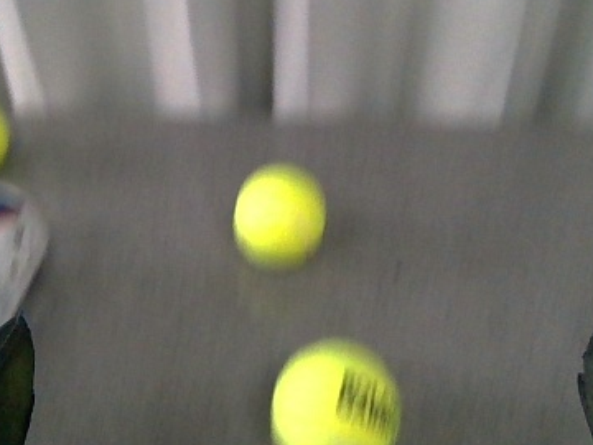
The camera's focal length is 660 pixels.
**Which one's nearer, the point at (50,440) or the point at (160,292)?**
the point at (50,440)

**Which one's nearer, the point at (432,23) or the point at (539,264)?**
the point at (539,264)

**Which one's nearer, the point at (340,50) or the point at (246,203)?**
the point at (246,203)

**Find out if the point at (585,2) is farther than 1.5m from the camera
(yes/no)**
no

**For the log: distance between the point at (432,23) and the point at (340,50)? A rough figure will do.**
approximately 0.09m

